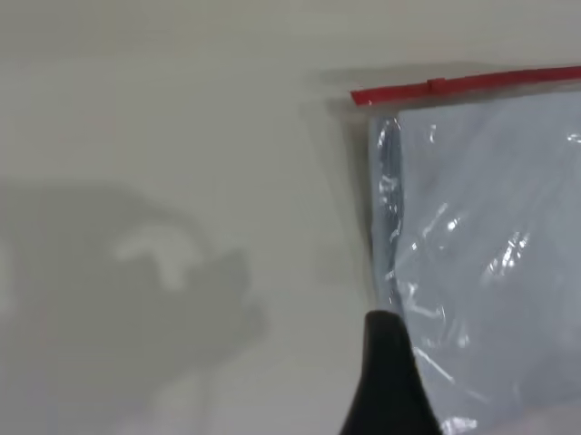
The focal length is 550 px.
The point at column 553, row 284 is at a depth of 0.41 m.
The slider at column 438, row 86 is at a depth of 0.39 m.
The straight-line distance between the point at column 418, row 276 and the slider at column 438, row 86 is 0.13 m.
Along the camera's viewing axis, the point at column 358, row 43 is 0.38 m out.
From the viewpoint of this photo, the point at column 418, row 276 is 0.38 m away.
Along the camera's viewing axis, the point at column 433, row 392 is 0.37 m out.
